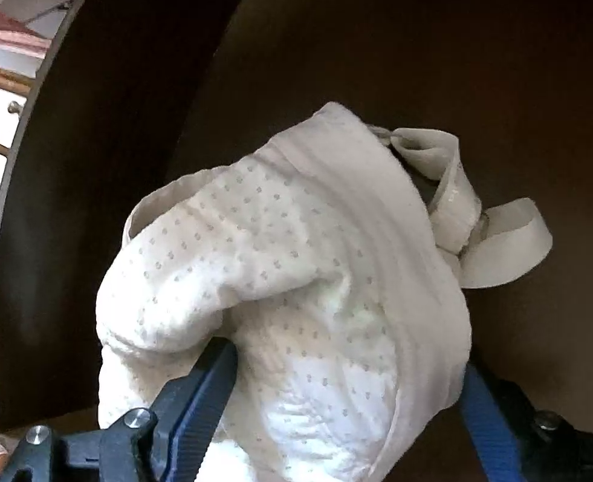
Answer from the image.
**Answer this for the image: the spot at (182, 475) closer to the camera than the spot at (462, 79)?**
Yes

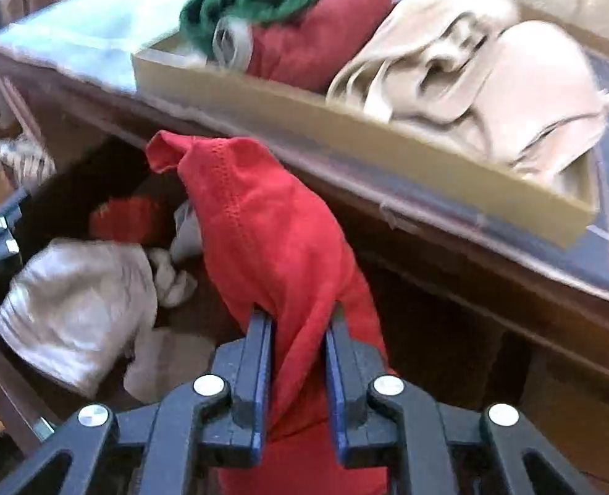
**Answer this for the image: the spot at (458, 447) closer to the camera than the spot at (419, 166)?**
Yes

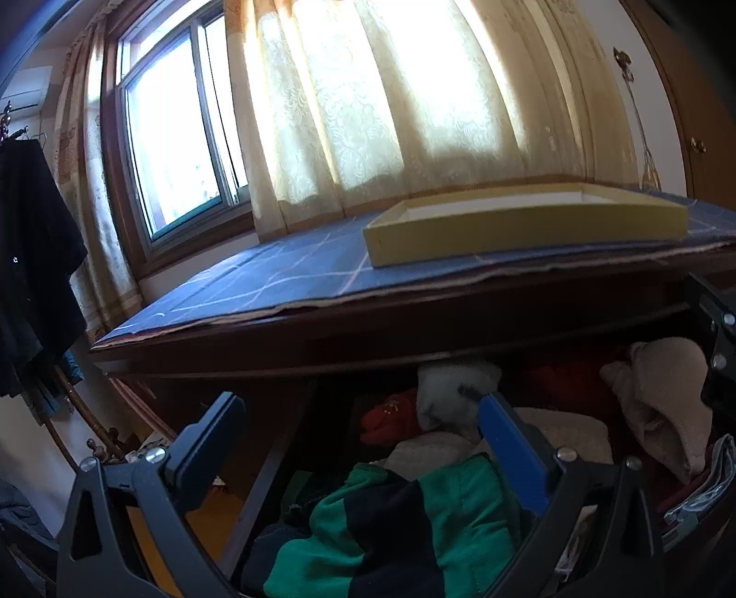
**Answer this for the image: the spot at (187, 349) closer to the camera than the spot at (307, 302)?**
No

